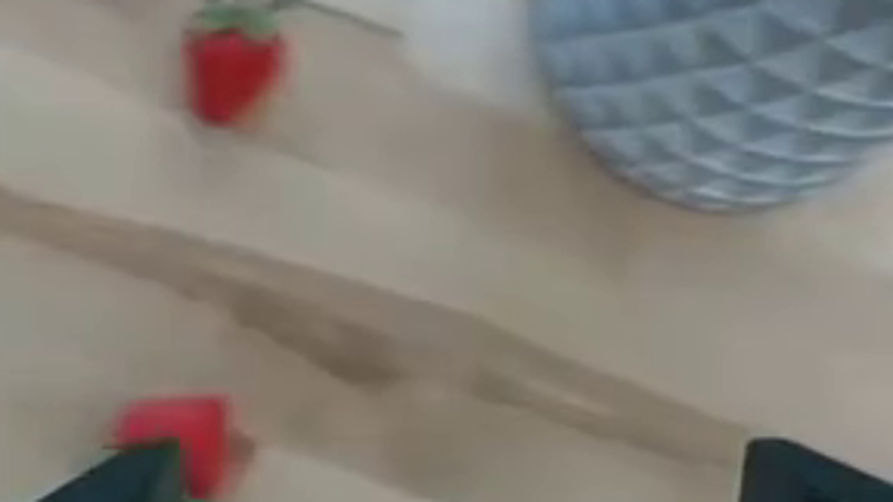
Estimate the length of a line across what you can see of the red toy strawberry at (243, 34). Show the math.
Physical size ≈ 2.8 cm
Endpoints: (189, 27), (284, 40)
Apparent size = √((284 − 189)² + (40 − 27)²) = 96 px
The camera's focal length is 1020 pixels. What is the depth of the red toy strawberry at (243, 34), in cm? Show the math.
Distance from the camera = focal length × physical size ÷ apparent size = 1020 × 2.8 ÷ 96 = 29.8 cm
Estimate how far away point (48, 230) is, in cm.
30.0
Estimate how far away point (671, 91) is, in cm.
29.0
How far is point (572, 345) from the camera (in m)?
0.323
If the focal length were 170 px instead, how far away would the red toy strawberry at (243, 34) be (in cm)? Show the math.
Distance from the camera = focal length × physical size ÷ apparent size = 170 × 2.8 ÷ 96 = 5.0 cm
